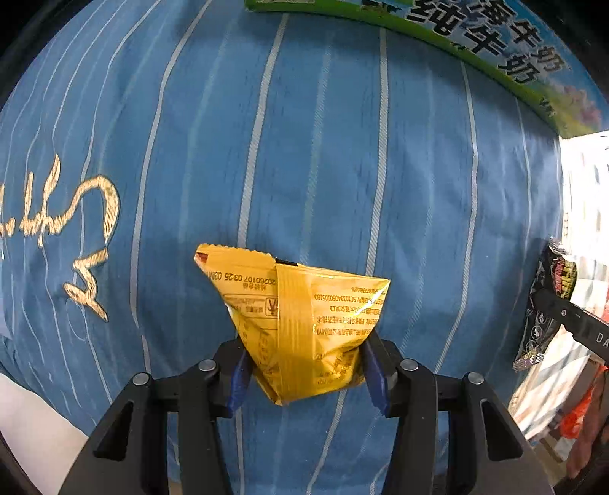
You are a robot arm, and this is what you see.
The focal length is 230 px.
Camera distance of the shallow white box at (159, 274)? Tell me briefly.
This image doesn't seem to have a shallow white box in it.

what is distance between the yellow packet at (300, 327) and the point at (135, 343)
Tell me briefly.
Looks like 13.6 centimetres.

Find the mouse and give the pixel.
I can't tell, because I don't see any mouse.

